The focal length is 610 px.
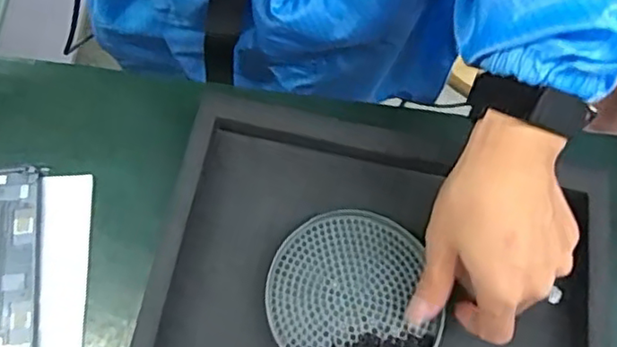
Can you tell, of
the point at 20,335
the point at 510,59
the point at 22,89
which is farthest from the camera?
the point at 22,89

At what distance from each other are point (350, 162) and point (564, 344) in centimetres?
17.8

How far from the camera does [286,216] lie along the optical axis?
0.437m

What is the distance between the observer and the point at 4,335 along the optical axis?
1.324 feet

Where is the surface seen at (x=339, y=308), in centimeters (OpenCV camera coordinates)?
(1.8, 8.8, 41.6)

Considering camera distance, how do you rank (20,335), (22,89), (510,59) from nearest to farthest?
(510,59) < (20,335) < (22,89)

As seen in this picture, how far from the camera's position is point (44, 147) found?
1.450ft

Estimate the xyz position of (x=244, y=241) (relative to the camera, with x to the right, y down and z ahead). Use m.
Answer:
(-0.047, 0.047, 0.428)

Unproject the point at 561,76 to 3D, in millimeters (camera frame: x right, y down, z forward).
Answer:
(126, -50, 316)

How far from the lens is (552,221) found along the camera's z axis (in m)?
0.353

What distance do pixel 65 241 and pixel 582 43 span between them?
0.349 meters

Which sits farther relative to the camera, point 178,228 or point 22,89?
point 22,89

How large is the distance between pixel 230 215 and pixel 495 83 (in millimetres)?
197

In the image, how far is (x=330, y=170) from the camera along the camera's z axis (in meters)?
0.447

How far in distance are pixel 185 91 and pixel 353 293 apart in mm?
196

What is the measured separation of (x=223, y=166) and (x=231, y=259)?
6.6cm

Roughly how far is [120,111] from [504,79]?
0.905 feet

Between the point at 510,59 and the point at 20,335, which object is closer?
the point at 510,59

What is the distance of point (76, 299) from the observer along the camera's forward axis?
1.372ft

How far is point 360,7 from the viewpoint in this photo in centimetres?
41.5

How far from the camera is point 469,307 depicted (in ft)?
1.335

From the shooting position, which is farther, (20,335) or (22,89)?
(22,89)

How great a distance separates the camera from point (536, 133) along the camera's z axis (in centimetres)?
33.0
